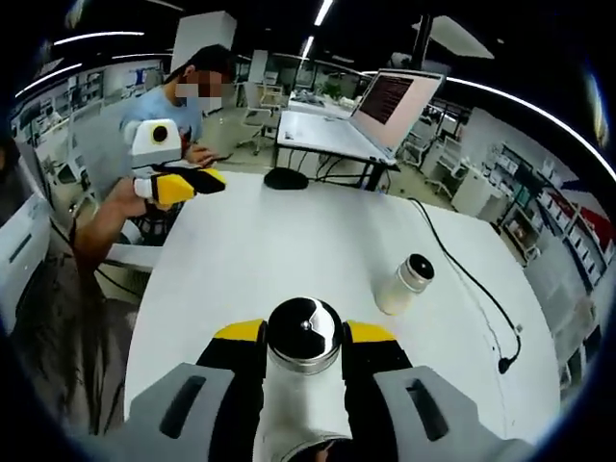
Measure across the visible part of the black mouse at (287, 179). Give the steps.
Physical span ≈ 10.0 cm
Opposite edges: (265, 177), (308, 181)
Span in the image = sqrt((308 - 265)^2 + (181 - 177)^2) = 43 px
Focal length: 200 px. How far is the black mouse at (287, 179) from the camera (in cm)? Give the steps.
Distance = focal length * physical span / span in the image = 200 * 10.0 / 43 = 46.5 cm
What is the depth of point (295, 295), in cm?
25.8
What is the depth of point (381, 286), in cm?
27.7
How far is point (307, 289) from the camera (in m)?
0.270
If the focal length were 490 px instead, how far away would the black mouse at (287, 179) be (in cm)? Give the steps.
Distance = focal length * physical span / span in the image = 490 * 10.0 / 43 = 114.0 cm
